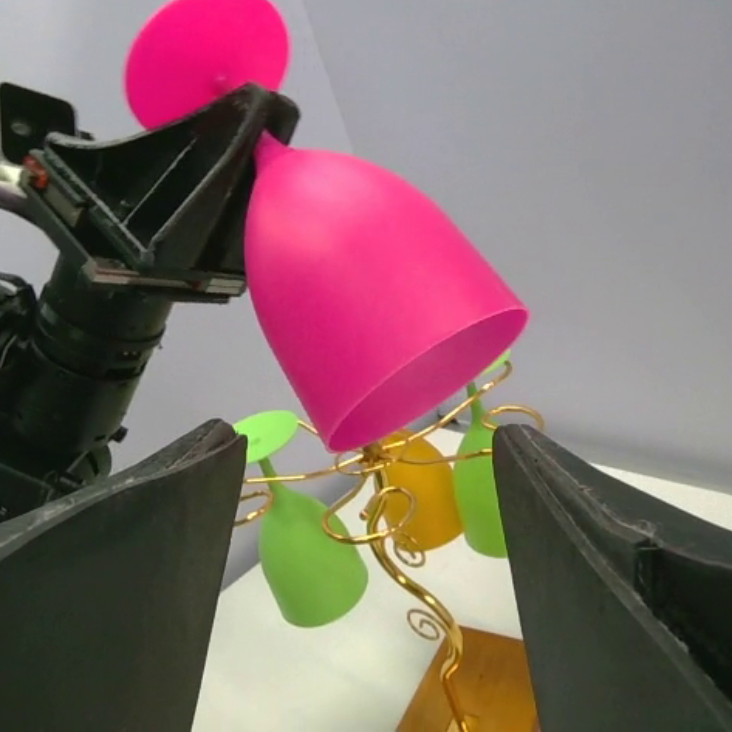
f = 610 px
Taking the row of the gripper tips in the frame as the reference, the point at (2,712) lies below it.
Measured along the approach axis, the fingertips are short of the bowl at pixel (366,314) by 0.04 m.
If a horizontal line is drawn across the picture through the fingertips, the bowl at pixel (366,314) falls above it.
